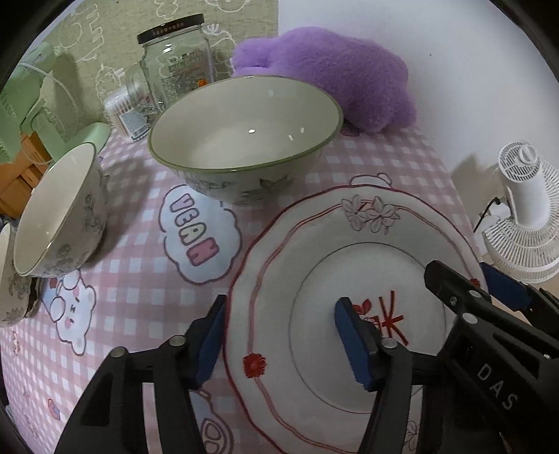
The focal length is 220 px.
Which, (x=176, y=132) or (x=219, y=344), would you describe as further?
(x=176, y=132)

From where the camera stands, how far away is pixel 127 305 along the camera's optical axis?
0.126 m

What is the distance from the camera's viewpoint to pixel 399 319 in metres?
0.119

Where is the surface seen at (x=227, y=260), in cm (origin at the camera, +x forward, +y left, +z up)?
(14.3, 3.7, -1.1)

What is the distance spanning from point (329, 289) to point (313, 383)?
0.197 feet

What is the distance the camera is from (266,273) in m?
0.110

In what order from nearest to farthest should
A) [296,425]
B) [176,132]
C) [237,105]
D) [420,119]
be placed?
[296,425] < [176,132] < [237,105] < [420,119]

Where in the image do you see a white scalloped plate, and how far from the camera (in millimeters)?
(349,279), 131 millimeters

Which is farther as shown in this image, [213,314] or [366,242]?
[366,242]

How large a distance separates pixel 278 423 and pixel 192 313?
8.6 centimetres

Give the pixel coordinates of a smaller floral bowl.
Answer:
(59, 213)

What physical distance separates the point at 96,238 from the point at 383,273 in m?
0.216

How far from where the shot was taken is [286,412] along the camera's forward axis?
81 mm

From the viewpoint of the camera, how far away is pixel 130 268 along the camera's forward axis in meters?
0.139

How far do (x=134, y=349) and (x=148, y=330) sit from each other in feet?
0.069

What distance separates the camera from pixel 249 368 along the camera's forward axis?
0.286 ft

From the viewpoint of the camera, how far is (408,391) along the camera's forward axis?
0.152ft

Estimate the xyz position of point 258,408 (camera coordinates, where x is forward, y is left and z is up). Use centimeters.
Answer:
(7.7, 1.1, -7.6)

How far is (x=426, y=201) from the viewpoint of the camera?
0.552ft
